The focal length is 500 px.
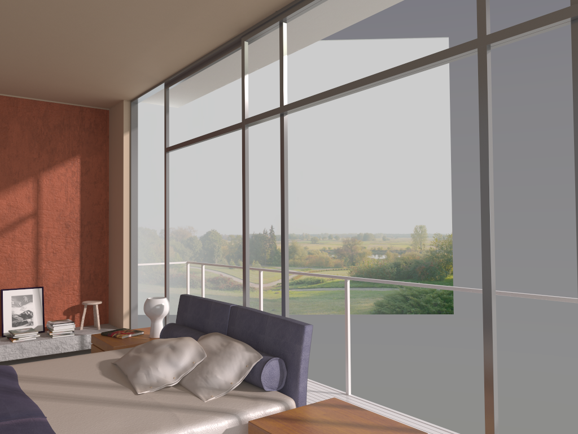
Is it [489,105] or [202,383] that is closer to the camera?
[489,105]

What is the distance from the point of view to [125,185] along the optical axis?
20.7ft

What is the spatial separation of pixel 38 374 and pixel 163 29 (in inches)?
110

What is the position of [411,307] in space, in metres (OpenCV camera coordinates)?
(5.56, 4.12, 22.78)

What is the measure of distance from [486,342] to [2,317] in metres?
5.57

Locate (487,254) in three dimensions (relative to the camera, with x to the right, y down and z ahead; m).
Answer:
(0.96, 0.18, 2.42)

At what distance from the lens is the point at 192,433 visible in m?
2.35

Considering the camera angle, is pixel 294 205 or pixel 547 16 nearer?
pixel 547 16

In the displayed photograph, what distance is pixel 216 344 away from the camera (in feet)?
10.3

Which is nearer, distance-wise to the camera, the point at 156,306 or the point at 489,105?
the point at 489,105

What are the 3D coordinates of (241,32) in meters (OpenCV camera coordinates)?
(-0.40, -1.56, 4.23)

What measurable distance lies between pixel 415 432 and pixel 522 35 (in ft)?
6.18

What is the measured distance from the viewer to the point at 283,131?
383cm

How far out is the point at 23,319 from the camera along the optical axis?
6022 mm

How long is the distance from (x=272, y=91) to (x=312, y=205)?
5619 mm

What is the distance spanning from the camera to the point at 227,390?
109 inches

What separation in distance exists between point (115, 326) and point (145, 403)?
409cm

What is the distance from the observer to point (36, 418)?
7.96 ft

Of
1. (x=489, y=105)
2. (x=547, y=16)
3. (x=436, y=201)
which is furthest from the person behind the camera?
(x=436, y=201)

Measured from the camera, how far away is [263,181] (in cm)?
2326

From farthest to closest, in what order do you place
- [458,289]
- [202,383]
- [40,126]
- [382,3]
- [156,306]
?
[40,126], [156,306], [382,3], [458,289], [202,383]

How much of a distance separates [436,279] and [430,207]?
3.30 m

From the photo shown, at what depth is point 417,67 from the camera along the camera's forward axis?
9.07 feet
